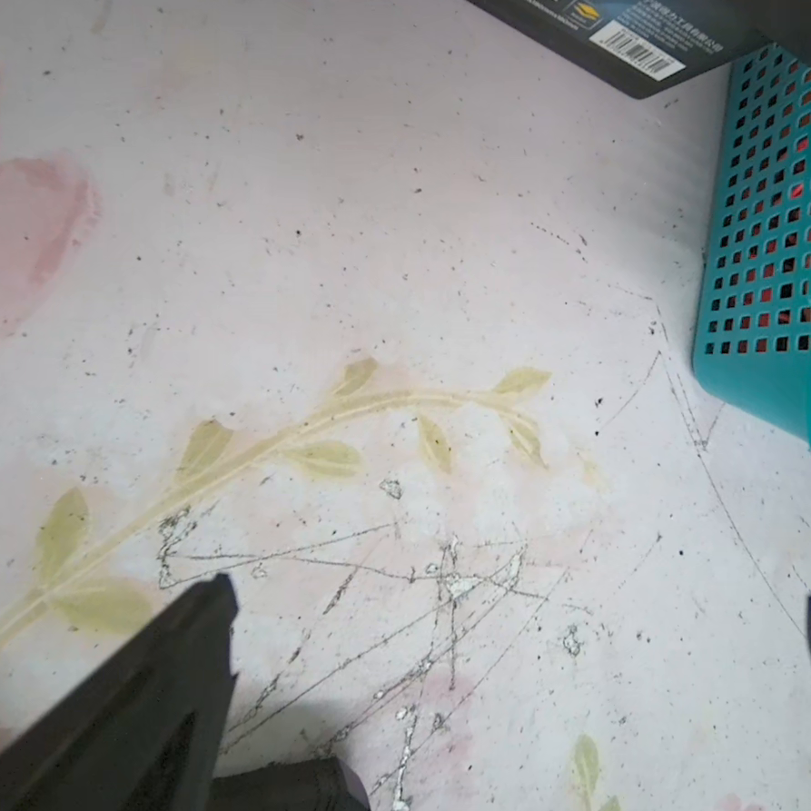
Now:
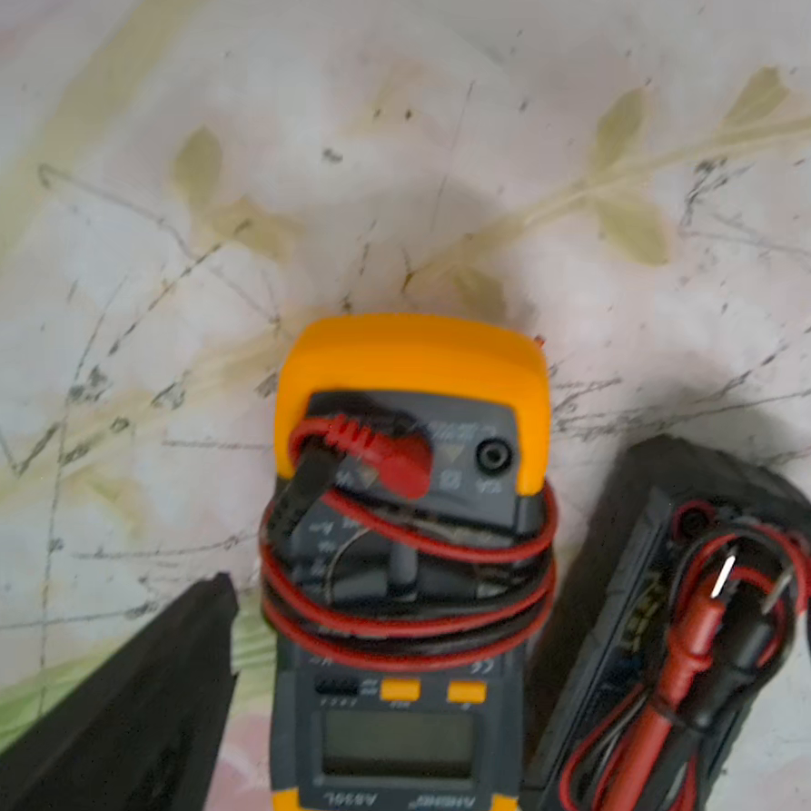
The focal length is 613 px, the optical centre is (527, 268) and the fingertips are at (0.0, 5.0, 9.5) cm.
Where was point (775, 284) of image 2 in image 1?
[278, 588]
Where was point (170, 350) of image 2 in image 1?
out of view
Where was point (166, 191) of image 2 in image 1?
out of view
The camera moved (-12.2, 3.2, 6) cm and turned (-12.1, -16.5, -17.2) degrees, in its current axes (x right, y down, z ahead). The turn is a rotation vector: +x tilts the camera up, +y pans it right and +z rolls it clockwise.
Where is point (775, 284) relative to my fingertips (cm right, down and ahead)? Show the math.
Match in image 1: (278, 588)
Lens distortion: small
Without the rotation = (278, 588) rotated by (12.1, 16.5, 17.2) degrees = (423, 371)
Disparity in x = 423 - 775 = -352 px
Pixels from centre = 423 - 527 = -104 px
Depth = (focal length × move right - pixels from centre × move ahead) / disparity = (613 × (-12.2) - (-104) × 6) / (-352) = (-7478.6 - (-624)) / (-352) = -6854.6 / (-352) = 19.5 cm
Right of the camera = (x - centre x) × depth / focal length = (775 - 527) × 19.5 / 613 = 7.9 cm
Down from the camera = (y - centre y) × depth / focal length = (284 - 268) × 19.5 / 613 = 0.5 cm
Offset = (right, down, depth) - fingertips = (7.9, 0.5, 19.5) - (0.0, 5.0, 9.5) = (7.9, -4.5, 10.0) cm
If I closed now, would that point be between the fingertips? no
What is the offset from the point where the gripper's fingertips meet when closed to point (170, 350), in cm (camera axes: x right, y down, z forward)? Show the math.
Match in image 1: out of view, so can't triangulate
Estimated depth ≈ 16.7 cm
Right of the camera = (x - centre x) × depth / focal length = (170 - 527) × 16.7 / 613 = -9.7 cm
Down from the camera = (y - centre y) × depth / focal length = (350 - 268) × 16.7 / 613 = 2.2 cm
Offset = (right, down, depth) - fingertips = (-9.7, 2.2, 16.7) - (0.0, 5.0, 9.5) = (-9.7, -2.8, 7.2) cm
If I closed now, would that point be between the fingertips? no
